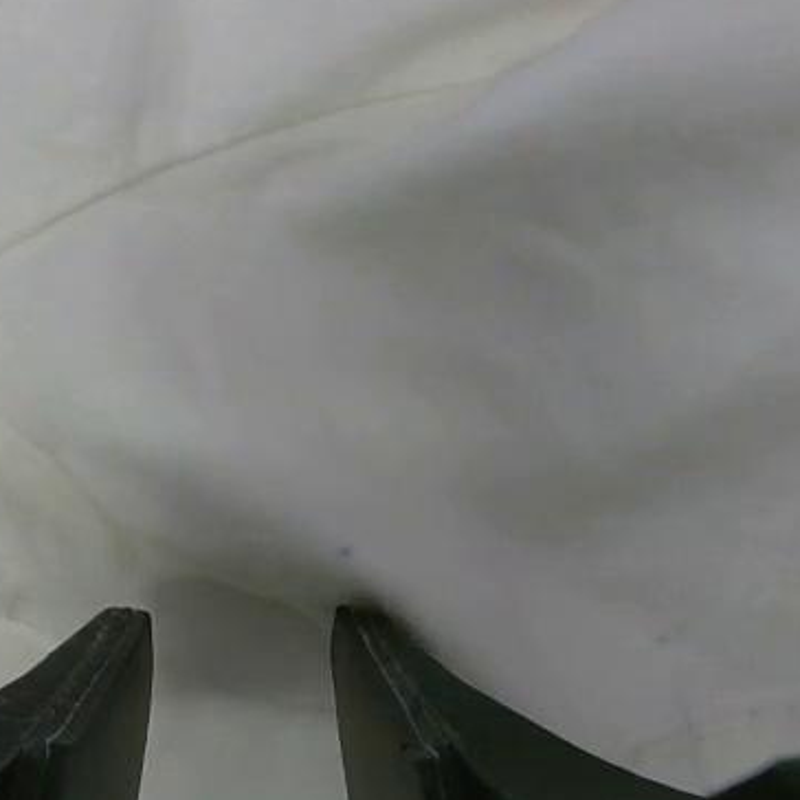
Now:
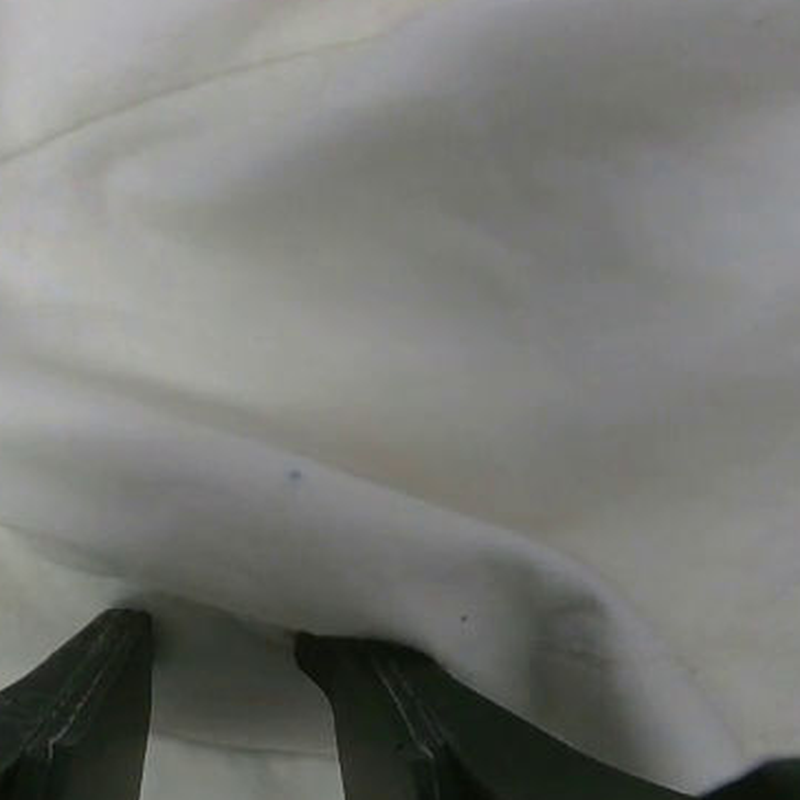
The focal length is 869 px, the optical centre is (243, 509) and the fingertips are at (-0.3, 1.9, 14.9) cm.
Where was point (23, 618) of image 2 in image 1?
[137, 577]
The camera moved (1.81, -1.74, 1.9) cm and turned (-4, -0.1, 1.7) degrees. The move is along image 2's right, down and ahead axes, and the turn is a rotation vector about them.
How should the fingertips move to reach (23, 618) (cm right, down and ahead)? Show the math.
In image 1: (137, 577)
Lens distortion: small
With the camera's turn undone = (137, 577) rotated by (4, 0.1, -1.7) degrees = (140, 519)
Disparity in x = 140 - 23 = 117 px
Pixels from centre = 140 - 243 = -103 px
Depth = (focal length · move right - pixels from centre · move ahead) / disparity = (869 · 1.81 - (-103) · 1.9) / 117 = (1572.89 - (-195.7)) / 117 = 1768.59 / 117 = 15.1 cm
Right of the camera = (x - centre x) · depth / focal length = (23 - 243) · 15.1 / 869 = -3.8 cm
Down from the camera = (y - centre y) · depth / focal length = (618 - 509) · 15.1 / 869 = 1.9 cm
From the fingertips = (right, down, depth) - fingertips = (-3.8, 1.9, 15.1) - (-0.3, 1.9, 14.9) = (-3.5, 0.0, 0.2) cm
Between the fingers? maybe
